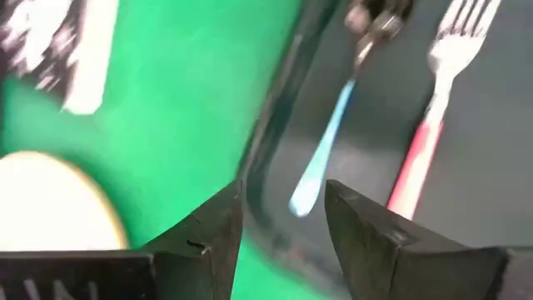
Query: Work out how far left or right the fork at <467, 20> is from the claw.
Result: Right 119 millimeters
Query: What's the remaining forward stroke to the fork at <467, 20>?
Result: Approx. 94 millimeters
Query: Which one, up or down in the camera frame, makes the tool point straight at the fork at <467, 20>?
Result: Up
